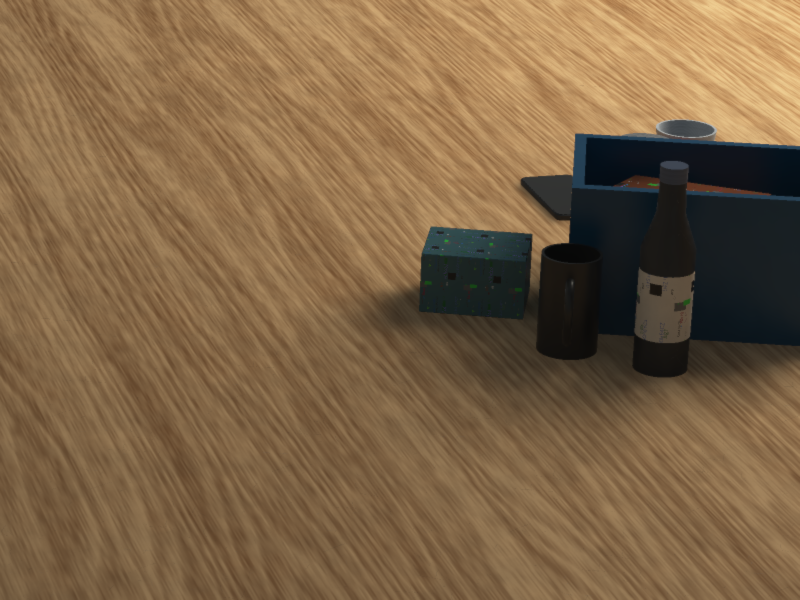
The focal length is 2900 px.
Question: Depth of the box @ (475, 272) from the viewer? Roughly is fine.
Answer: Looks like 325 centimetres.

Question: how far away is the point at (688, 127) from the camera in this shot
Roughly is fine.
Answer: 373 centimetres or so.

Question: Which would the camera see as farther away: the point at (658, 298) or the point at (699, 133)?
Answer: It's the point at (699, 133).

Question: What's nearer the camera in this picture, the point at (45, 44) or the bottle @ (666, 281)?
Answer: The bottle @ (666, 281), I think.

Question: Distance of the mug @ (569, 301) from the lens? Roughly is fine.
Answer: Looks like 310 centimetres.

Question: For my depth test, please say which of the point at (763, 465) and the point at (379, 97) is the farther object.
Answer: The point at (379, 97), it's more distant.

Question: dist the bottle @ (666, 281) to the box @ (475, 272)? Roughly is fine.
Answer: Somewhere around 26 centimetres.

